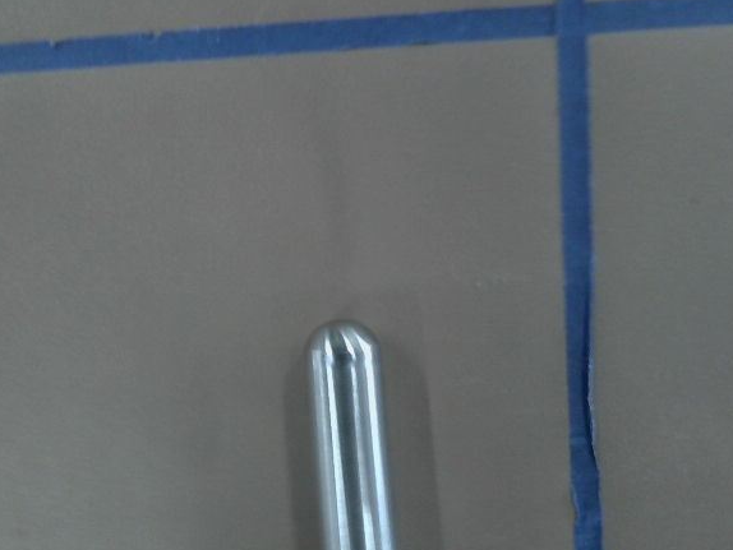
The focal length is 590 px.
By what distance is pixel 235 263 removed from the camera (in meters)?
0.197

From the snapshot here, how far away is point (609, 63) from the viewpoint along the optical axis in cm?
19.0

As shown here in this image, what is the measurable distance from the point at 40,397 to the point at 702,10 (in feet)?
0.828

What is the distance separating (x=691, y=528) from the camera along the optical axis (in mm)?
200

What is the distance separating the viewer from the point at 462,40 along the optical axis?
0.623 ft

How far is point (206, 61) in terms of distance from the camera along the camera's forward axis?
19.3 cm

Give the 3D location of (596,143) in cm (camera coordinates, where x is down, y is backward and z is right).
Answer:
(-4.2, -19.2, 7.4)

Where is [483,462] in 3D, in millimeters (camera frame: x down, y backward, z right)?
(63, -200, 39)

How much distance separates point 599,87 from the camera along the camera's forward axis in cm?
19.1

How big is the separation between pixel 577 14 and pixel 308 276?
4.72 inches

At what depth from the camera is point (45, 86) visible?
0.194m

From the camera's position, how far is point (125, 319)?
0.200 m

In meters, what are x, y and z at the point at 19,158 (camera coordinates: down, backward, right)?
(-0.039, -0.196, -0.115)

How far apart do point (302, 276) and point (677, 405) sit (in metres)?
0.132

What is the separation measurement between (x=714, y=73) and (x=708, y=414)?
0.111m

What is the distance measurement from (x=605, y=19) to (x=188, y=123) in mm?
138

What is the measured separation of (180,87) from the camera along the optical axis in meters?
0.193

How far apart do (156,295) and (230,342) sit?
1.16 inches
